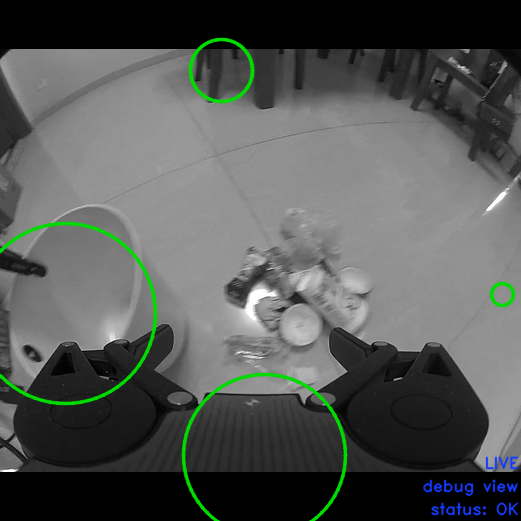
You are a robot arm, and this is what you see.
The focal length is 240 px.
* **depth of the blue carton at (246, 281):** 45 centimeters
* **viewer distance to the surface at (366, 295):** 46 centimeters
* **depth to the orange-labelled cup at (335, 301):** 39 centimeters
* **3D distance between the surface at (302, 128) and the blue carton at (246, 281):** 61 centimeters
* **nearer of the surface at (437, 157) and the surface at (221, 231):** the surface at (221, 231)
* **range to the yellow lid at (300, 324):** 43 centimeters
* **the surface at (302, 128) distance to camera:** 73 centimeters
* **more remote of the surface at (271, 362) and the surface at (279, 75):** the surface at (279, 75)
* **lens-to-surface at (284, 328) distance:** 43 centimeters
